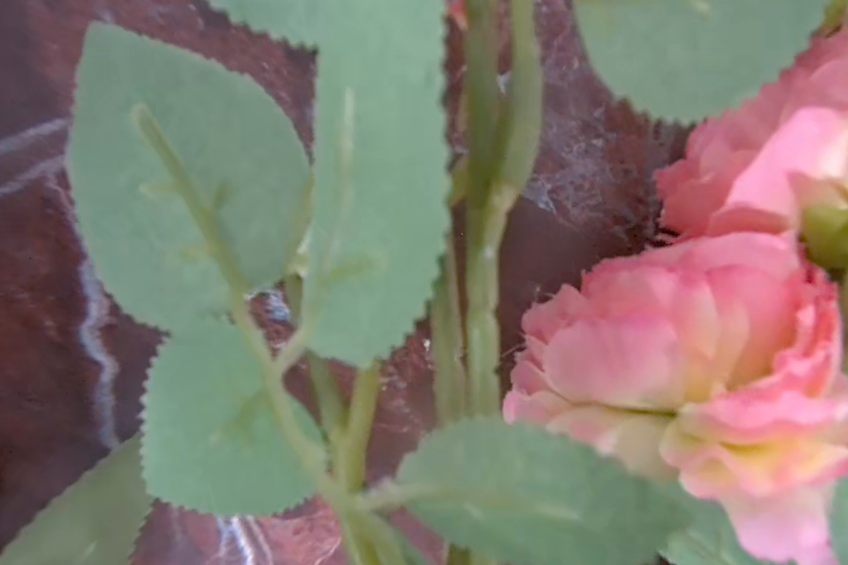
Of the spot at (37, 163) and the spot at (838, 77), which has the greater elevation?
the spot at (838, 77)
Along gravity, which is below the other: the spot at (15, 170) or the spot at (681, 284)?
the spot at (15, 170)
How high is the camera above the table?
0.156 m
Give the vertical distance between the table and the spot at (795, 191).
0.048 m
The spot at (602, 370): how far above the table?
0.041 m
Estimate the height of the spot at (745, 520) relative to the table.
0.052 m
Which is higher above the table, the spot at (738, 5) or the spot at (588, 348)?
the spot at (738, 5)
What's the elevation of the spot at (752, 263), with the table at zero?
0.047 m
